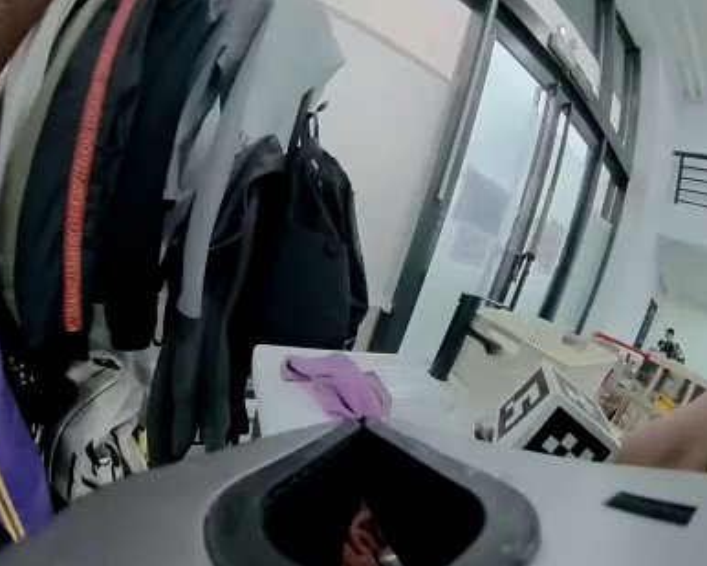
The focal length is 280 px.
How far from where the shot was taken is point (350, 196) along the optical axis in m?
0.711

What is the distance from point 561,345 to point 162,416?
3.371ft

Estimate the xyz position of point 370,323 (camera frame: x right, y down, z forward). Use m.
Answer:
(0.093, 0.215, 1.460)

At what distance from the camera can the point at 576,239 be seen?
196.8 cm

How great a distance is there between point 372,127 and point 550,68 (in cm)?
148.5

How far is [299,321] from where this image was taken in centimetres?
52.3

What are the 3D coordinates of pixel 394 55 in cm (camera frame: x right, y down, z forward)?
(18.9, -105.4, 106.4)

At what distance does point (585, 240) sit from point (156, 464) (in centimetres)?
325.3

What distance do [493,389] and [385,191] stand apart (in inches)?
40.06

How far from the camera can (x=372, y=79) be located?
3.498 ft

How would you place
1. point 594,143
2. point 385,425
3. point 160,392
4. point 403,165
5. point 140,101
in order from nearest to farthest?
point 385,425
point 140,101
point 160,392
point 403,165
point 594,143

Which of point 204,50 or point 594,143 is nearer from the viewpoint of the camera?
point 204,50

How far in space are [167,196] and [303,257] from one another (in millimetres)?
258

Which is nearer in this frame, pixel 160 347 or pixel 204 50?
pixel 204 50

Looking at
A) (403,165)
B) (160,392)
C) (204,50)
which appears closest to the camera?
(204,50)

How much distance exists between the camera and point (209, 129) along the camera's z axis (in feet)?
1.351

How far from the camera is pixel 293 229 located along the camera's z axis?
50.0 centimetres

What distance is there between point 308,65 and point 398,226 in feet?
2.874

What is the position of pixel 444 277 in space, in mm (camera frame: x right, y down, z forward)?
(515, -32, 1525)

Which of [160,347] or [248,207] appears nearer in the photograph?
[248,207]

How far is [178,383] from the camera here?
53.8cm

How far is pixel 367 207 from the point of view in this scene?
124.1 cm

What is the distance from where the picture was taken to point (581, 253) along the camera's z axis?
2.174m
